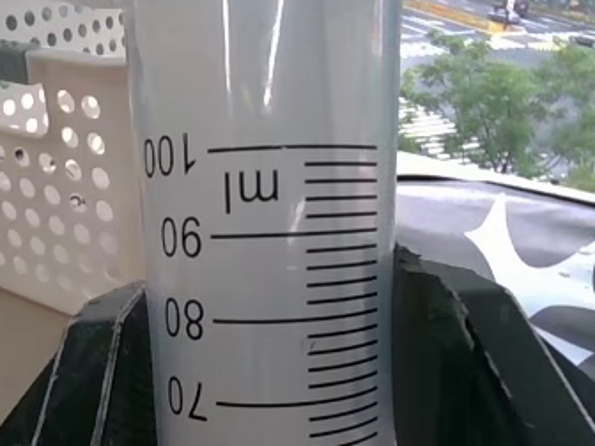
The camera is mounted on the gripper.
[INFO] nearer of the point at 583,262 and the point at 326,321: The point at 326,321.
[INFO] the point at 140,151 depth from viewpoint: 0.085 m.
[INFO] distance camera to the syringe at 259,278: 0.080 m.
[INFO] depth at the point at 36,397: 0.067 m.
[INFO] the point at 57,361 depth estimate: 0.073 m.
